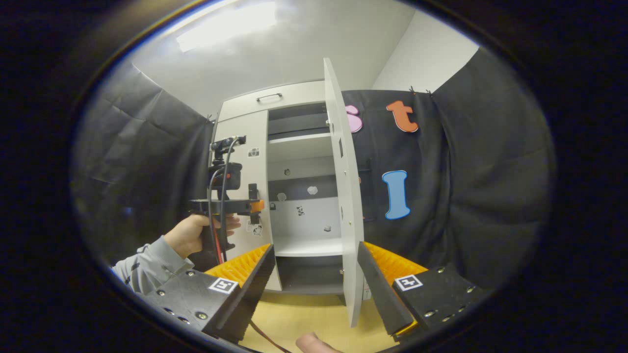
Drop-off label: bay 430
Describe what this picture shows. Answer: A wide-angle view shows a pale cabinet with an open door, black curtains with colourful letters behind it, gripper jaws in the foreground and a hand holding a device on the left.
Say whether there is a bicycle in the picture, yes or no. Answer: No, there isn't.
Which is at less depth: the spot at (x=322, y=233) or the point at (x=294, y=105)? Answer: The point at (x=294, y=105).
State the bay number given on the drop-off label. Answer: The drop-off label gives bay 430.
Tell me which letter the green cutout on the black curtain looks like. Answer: No cutout on the curtain is green; the one shaped like a capital I is blue.
Depth-wise, the spot at (x=262, y=254) or the spot at (x=298, y=216): which comes first? Answer: The spot at (x=262, y=254).
